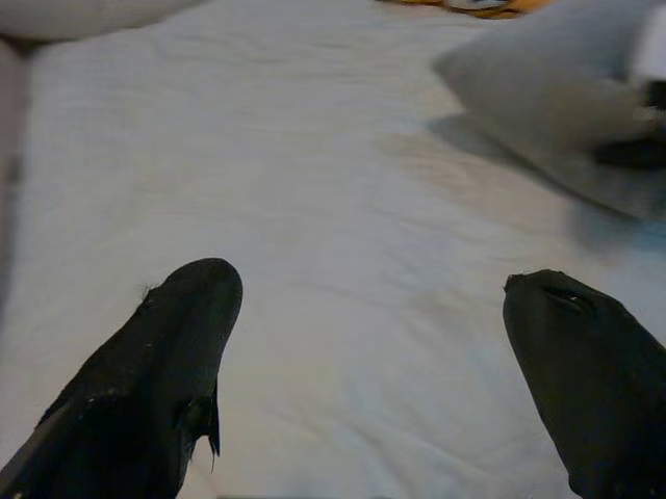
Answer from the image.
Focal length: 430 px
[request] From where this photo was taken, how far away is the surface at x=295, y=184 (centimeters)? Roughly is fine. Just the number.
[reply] 47
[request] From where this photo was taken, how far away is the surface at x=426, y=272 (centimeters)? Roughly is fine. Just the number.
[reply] 37
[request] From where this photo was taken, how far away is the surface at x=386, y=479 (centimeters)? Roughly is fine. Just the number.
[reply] 27
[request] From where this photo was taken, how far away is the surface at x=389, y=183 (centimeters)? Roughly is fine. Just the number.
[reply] 45
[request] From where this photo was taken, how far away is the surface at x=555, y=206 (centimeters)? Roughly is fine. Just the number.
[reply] 40
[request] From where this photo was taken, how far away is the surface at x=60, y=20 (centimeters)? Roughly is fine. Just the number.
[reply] 87
